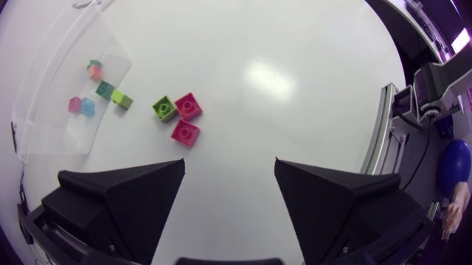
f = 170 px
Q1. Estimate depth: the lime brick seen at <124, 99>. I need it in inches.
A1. 10.0 in.

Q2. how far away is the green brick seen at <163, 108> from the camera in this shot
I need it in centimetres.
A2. 25.5 cm.

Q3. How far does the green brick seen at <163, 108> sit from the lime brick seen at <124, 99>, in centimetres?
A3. 8.3 cm.

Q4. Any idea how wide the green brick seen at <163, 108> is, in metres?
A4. 0.034 m.

